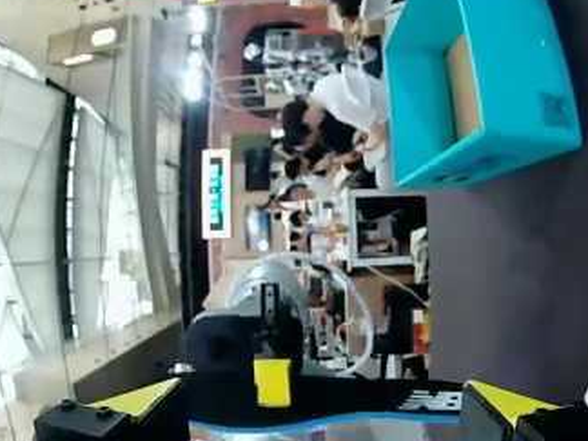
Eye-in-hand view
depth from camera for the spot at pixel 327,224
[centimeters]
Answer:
312.3 cm.
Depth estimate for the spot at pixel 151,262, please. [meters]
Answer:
6.926 m.
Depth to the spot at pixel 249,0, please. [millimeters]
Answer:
5602 mm.
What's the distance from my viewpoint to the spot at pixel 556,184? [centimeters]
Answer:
40.3 cm.
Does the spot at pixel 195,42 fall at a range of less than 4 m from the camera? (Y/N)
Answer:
N.
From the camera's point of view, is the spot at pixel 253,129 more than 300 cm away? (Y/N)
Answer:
Y.
